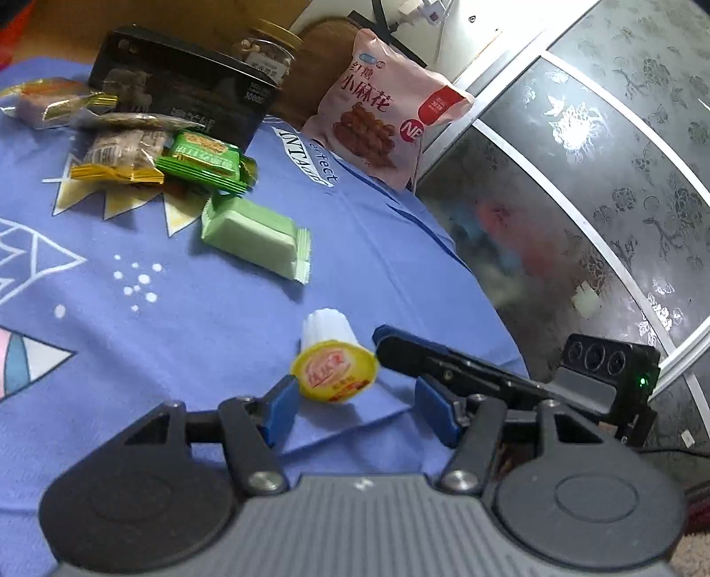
Operator: Give me the range from the camera to the spot at (266, 99).
1) 547 mm 2) 1068 mm 3) 280 mm 4) 143 mm
Robot: 3
Operator: the depth at the spot at (464, 177)?
1) 3258 mm 2) 700 mm 3) 325 mm 4) 1511 mm
Robot: 2
Operator: I'm trying to figure out if the spot at (642, 230) or the spot at (171, 145) is closer to the camera. Which?
1) the spot at (642, 230) 2) the spot at (171, 145)
Robot: 2
Operator: How far is the spot at (642, 230) located from the spot at (550, 51)?
1) 3408 mm 2) 1763 mm 3) 912 mm 4) 471 mm
Robot: 4
